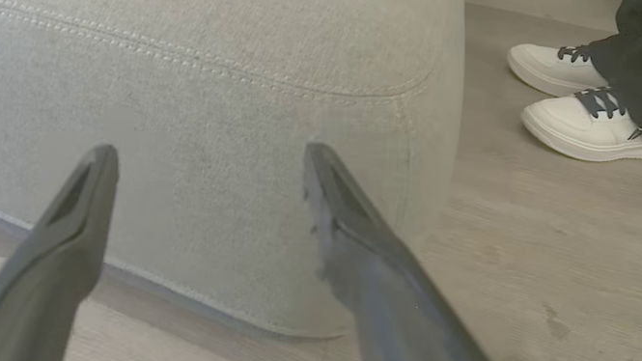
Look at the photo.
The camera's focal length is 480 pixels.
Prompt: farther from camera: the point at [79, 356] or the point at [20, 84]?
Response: point at [79, 356]

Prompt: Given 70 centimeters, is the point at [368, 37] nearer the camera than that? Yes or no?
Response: yes

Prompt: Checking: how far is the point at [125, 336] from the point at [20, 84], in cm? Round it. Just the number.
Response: 30

